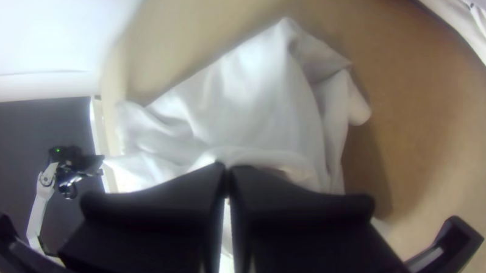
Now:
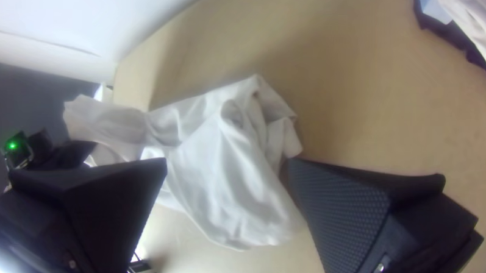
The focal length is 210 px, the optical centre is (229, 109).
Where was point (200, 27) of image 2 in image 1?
[143, 33]
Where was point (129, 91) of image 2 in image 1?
[111, 99]
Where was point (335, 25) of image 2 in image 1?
[228, 3]
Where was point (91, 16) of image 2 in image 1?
[67, 41]
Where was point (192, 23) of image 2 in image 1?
[138, 30]
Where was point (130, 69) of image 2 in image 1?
[108, 79]
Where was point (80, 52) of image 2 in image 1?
[69, 73]
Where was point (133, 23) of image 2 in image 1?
[105, 36]
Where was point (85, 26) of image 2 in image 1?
[65, 50]
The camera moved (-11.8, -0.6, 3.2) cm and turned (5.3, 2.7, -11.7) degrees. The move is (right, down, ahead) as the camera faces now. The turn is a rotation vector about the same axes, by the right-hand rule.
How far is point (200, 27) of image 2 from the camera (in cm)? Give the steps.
Match in image 1: (143, 33)
Lens distortion: too large to triangulate
Depth ≈ 39.5 cm
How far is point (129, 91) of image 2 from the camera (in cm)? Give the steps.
Match in image 1: (111, 99)
Lens distortion: too large to triangulate
Depth ≈ 58.6 cm
